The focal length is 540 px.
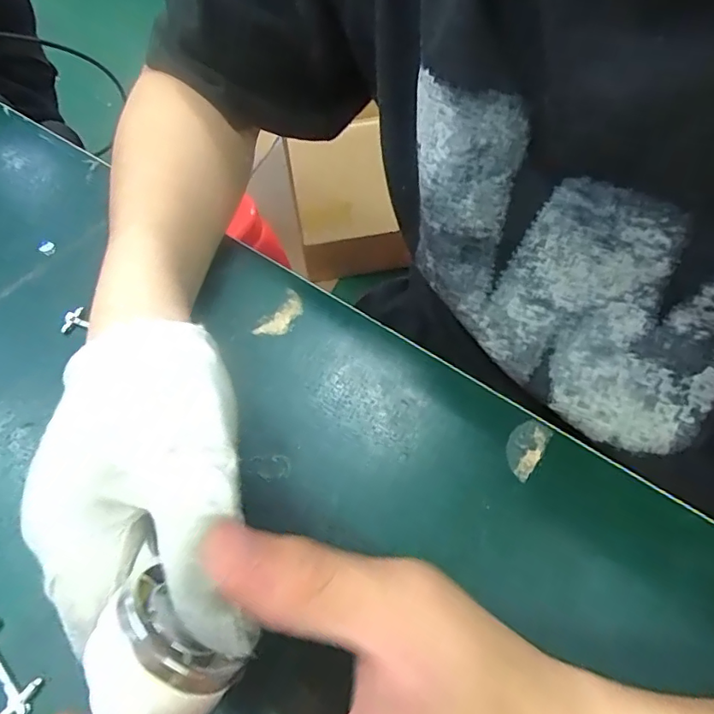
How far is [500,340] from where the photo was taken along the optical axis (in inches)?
12.33

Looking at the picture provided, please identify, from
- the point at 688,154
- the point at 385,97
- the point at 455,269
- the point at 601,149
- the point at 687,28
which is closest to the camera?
the point at 687,28

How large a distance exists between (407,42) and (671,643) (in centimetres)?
27.3

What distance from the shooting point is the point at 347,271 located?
1.276 metres

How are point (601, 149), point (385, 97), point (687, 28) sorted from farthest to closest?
point (385, 97)
point (601, 149)
point (687, 28)

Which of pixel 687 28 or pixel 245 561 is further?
pixel 687 28

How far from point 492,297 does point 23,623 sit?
0.268 meters

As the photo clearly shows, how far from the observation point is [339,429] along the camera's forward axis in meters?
0.277

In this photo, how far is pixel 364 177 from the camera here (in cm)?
101.1

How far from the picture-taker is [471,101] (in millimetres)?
232

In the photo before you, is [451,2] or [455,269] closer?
[451,2]

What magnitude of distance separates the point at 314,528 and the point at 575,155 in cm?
20.8

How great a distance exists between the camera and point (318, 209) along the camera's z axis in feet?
3.227

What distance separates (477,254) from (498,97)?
0.279ft

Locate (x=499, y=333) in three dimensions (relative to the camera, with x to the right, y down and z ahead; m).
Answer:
(0.080, -0.015, 0.311)

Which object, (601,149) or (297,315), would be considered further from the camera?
(297,315)

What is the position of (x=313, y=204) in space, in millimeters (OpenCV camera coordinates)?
(-82, -286, 976)

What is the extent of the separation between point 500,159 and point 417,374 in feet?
0.385

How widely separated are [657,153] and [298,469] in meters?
0.209

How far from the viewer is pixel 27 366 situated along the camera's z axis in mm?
302

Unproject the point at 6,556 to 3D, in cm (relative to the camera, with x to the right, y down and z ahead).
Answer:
(-15.8, 8.8, 24.5)

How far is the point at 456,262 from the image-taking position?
29.4 centimetres

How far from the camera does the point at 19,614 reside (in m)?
0.232
